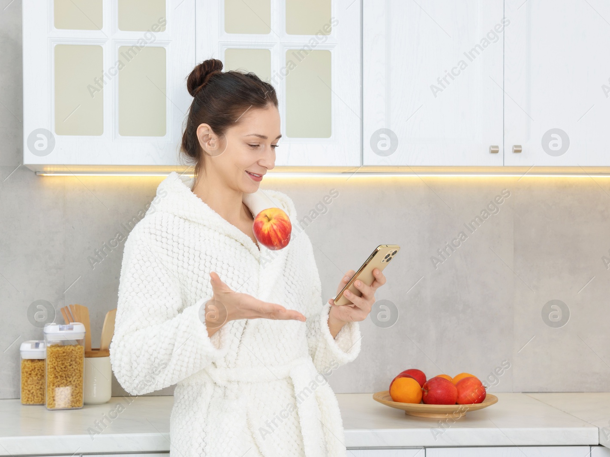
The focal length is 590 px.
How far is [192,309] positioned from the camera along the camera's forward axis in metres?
1.00

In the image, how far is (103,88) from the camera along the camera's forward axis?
153cm

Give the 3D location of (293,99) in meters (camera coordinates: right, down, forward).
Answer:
(-0.03, -0.35, 1.59)

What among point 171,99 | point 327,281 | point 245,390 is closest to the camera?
point 245,390

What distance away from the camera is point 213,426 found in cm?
116

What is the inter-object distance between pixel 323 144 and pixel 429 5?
47 centimetres

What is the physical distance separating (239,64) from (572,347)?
1398 mm

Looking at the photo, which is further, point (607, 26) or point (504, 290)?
point (504, 290)

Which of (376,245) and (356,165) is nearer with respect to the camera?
(356,165)

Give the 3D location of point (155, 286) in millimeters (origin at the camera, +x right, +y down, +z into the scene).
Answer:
(-277, 107, 1101)

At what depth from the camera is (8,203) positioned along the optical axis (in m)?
1.82

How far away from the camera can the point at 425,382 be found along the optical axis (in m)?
1.67

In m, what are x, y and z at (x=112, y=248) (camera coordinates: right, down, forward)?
(-0.60, 0.06, 1.84)

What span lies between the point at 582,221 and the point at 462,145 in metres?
0.65

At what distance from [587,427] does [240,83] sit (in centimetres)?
118

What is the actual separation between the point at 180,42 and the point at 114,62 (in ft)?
0.58

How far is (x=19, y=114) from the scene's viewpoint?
5.99 ft

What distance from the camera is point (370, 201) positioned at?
75.9 inches

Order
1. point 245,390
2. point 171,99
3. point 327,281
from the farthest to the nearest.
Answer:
point 327,281, point 171,99, point 245,390

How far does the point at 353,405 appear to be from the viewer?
5.69ft

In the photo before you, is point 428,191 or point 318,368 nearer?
point 318,368

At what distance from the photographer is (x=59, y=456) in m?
1.38

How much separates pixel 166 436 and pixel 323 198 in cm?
87
